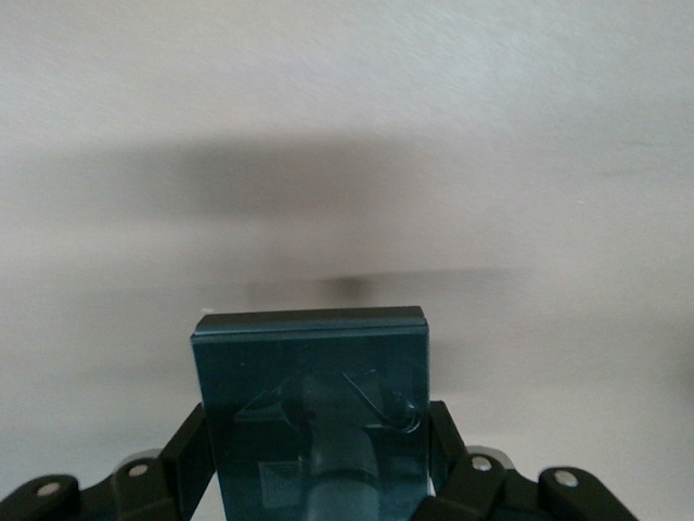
Query: What's the depth of point (x=522, y=34) in this frame? Report lengths in cm. A rough figure will do. Just the number.
Result: 15
Query: What's the depth of point (x=675, y=53) in this frame? Report lengths in cm. A rough figure will do. Just the number.
Result: 15
Query: What's the depth of point (x=460, y=172) in this frame? Report lengths in cm. A rough figure will do. Just the number.
Result: 16
Query: What's the depth of the phone at (x=315, y=401) in this frame? Report lengths in cm. A rough figure will do. Just the number.
Result: 12
Query: What's the depth of point (x=297, y=61) in this frame? Report lengths in cm. A rough figure will do. Just the number.
Result: 15
Query: What's the depth of point (x=438, y=496) in this frame? Report lengths in cm. A rough figure will do. Just the number.
Result: 9
Query: Give me the depth of point (x=158, y=68). Report lengths in cm. A rough figure will do. Just the number.
Result: 15
